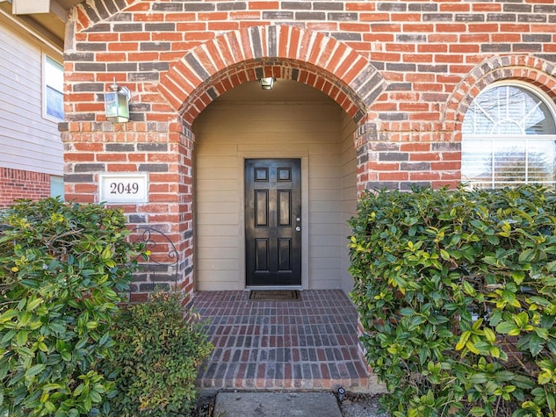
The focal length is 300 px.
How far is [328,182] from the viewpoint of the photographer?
4.70 meters

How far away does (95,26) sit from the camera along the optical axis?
2.45 m

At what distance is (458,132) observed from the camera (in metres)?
2.48

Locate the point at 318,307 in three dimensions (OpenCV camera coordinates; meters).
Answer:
(0.52, 1.27, 3.83)

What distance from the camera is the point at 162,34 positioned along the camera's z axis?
8.01 ft

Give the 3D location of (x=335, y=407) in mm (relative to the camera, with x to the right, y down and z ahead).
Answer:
(425, 1461, 2192)

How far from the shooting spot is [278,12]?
7.98 feet

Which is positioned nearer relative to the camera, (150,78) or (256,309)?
(150,78)

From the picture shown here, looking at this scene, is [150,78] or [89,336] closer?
[89,336]

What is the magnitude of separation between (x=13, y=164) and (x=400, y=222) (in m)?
6.89

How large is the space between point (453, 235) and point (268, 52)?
6.30ft

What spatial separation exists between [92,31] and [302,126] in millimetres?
2907

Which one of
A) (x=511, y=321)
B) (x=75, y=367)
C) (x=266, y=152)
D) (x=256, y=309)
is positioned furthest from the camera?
(x=266, y=152)

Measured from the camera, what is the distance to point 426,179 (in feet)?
8.14

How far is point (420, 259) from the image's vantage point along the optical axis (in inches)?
61.9

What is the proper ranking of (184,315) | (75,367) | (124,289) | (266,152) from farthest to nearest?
(266,152) → (184,315) → (124,289) → (75,367)

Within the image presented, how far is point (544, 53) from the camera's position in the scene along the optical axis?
2.50 meters

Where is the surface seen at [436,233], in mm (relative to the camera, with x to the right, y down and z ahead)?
(835, 129, 1573)

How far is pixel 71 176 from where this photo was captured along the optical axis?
2.45 metres

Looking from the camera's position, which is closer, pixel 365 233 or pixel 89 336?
pixel 89 336

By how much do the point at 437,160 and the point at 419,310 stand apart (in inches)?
54.3

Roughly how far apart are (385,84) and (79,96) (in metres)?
2.50

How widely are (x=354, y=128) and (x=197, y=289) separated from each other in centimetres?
330
